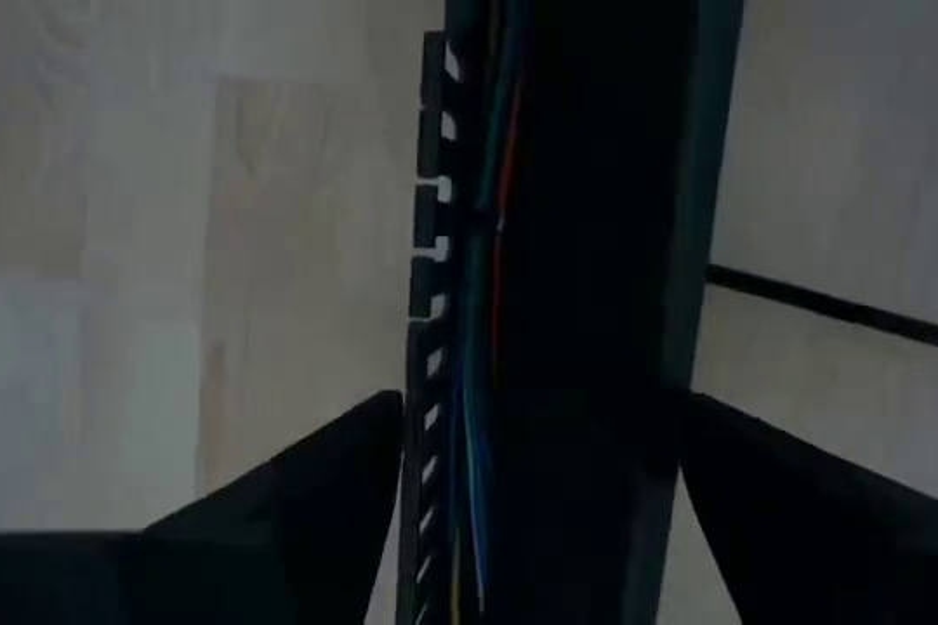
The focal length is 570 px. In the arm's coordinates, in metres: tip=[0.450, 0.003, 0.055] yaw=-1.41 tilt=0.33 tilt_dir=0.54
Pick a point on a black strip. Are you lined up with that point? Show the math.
Black strip: pixel (909, 328)
Spot straight below the gripper: (546, 369)
Gap right in the image: about 0.094 m
Gap up in the image: about 0.013 m
Image right, in the arm's axes = (cos(yaw), sin(yaw)) = (cos(-1.41), sin(-1.41)) = (0.160, -0.987)
Image up, in the arm's axes = (-sin(yaw), cos(yaw)) = (0.987, 0.160)
Move = gap right * image right + gap up * image up = 0.094 * (0.160, -0.987) + 0.013 * (0.987, 0.160) = (0.028, -0.091) m
New position = tip + move = (0.450, 0.003) + (0.028, -0.091) = (0.478, -0.088) m
Length of the move = sqrt(0.028^2 + (-0.091)^2) = 0.095 m
Lined up (within 0.02 m)? 0.095 >= 0.02, so no
